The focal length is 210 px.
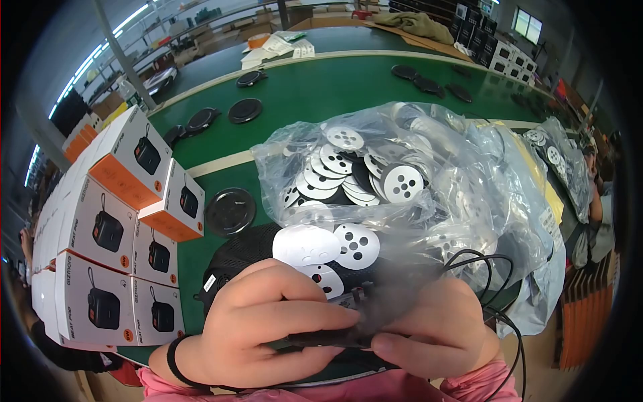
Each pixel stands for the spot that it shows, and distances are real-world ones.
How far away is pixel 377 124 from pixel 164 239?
1.403 ft

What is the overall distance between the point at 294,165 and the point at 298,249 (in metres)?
0.119

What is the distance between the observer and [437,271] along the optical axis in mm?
218

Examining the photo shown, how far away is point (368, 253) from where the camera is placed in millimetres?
229

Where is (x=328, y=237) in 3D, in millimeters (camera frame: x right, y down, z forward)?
(17, 38, 239)

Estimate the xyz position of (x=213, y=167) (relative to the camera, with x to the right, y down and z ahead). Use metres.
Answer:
(-0.211, -0.079, 0.391)

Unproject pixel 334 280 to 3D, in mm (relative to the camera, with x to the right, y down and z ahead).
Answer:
(22, 83, 214)

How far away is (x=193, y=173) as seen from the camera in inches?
15.63

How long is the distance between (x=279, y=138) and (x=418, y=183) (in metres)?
0.256

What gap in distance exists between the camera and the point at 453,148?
0.970 ft

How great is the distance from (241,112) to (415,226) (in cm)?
46.2

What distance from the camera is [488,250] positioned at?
237mm

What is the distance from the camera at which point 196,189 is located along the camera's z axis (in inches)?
13.09

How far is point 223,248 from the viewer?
0.296m

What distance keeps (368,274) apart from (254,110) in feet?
1.467

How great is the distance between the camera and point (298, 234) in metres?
0.250

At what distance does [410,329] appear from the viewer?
3.50 inches

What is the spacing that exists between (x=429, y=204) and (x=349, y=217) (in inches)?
3.96
